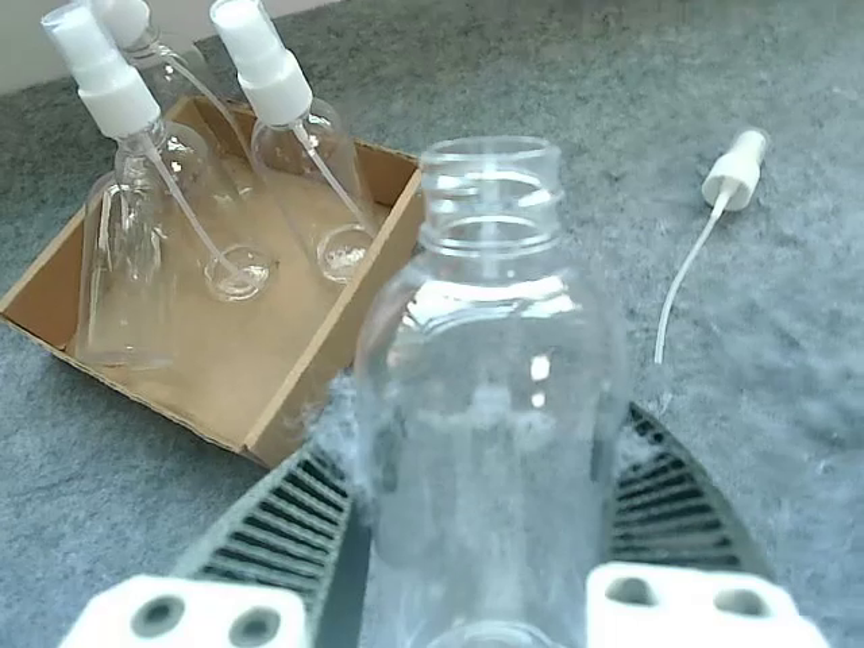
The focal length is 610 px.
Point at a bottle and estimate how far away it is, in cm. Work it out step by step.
Position in the image: (304, 155)
Opposite edges: (252, 159), (333, 109)
Size in pixels = √((333 - 252)² + (159 - 109)²) = 95 px
Real size ≈ 3.8 cm
Depth = focal length · real size / size in pixels = 610 · 3.8 / 95 = 24.4 cm
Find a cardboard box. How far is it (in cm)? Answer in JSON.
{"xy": [259, 363], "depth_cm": 29.7}
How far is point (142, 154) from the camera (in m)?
0.240
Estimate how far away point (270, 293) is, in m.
0.315
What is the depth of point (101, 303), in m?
0.306
